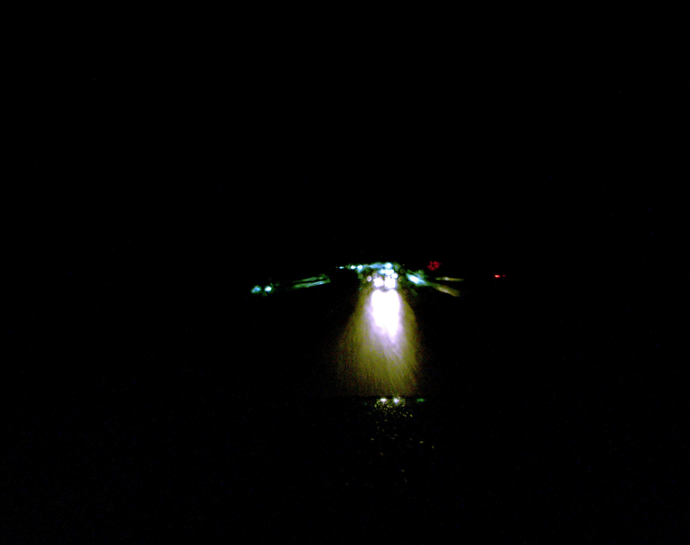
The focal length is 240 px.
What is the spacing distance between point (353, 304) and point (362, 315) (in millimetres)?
3261

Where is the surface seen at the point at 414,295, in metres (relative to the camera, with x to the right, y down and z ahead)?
(4.42, 1.32, 15.83)

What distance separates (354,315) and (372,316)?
0.80 meters

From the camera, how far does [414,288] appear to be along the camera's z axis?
20.1 meters

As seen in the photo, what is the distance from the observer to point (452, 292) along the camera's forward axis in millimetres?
11209

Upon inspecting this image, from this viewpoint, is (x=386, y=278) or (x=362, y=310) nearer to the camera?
(x=362, y=310)

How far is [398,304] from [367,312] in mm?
2439

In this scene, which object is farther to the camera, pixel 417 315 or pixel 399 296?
pixel 399 296

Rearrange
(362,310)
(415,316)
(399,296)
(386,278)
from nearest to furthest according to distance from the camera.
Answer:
(415,316), (362,310), (399,296), (386,278)

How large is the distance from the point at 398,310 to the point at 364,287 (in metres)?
13.1

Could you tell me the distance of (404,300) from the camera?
13.3 meters

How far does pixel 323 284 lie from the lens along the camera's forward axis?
2507 centimetres

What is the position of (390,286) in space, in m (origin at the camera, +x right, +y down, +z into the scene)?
(4.15, 1.05, 22.52)

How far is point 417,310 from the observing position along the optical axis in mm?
9952

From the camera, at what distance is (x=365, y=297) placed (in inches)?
603

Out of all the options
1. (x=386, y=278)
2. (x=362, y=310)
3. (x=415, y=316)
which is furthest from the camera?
(x=386, y=278)

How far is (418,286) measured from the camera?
71.2ft

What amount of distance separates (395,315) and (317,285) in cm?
1635

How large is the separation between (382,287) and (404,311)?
12414mm

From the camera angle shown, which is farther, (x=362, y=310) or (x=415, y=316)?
(x=362, y=310)

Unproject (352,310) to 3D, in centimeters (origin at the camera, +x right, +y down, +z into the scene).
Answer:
(26, 151, 1044)

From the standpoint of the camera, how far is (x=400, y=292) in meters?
17.5

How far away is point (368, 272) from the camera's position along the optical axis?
60371 millimetres
